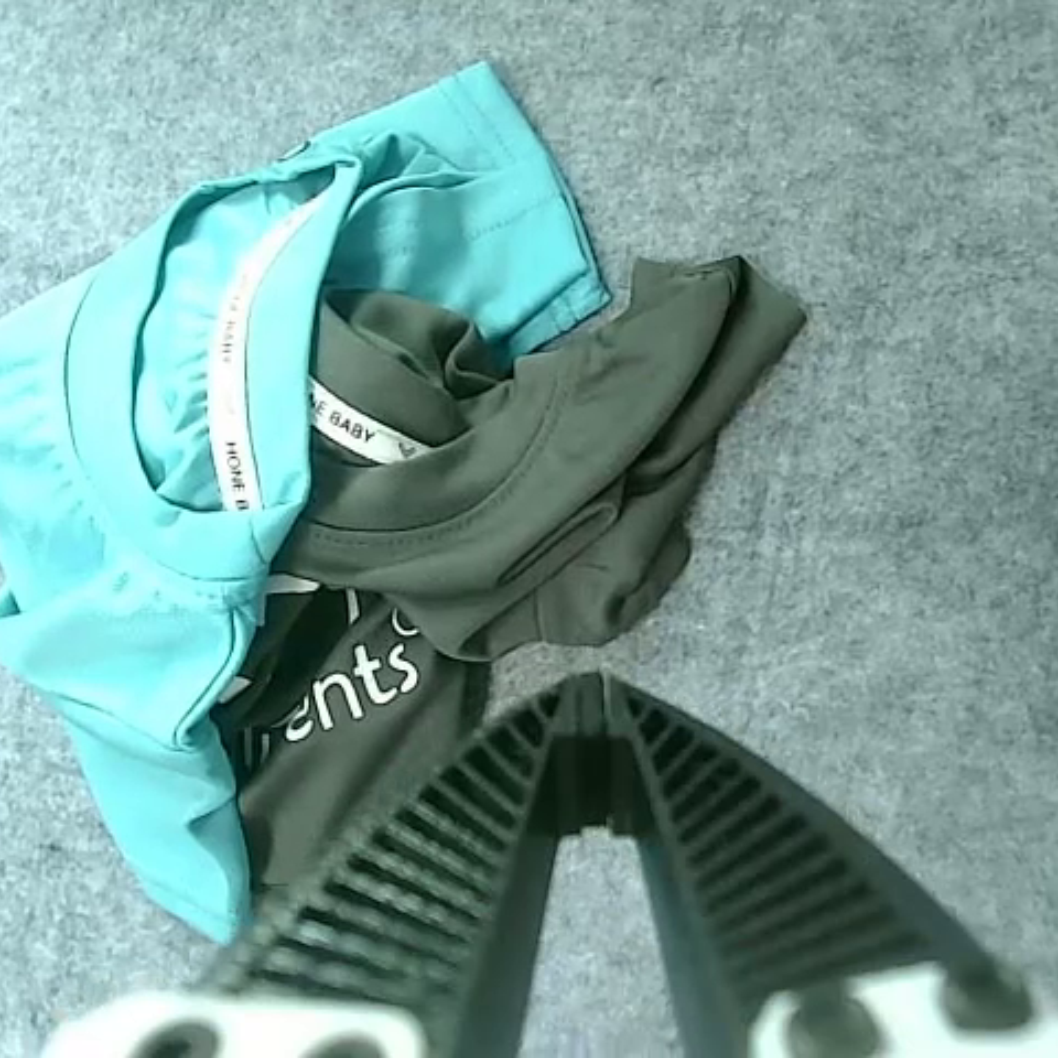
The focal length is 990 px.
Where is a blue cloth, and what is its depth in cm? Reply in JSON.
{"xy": [135, 413], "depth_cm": 26.7}
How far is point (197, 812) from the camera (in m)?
0.271
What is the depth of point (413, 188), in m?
0.290
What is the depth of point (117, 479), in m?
0.264
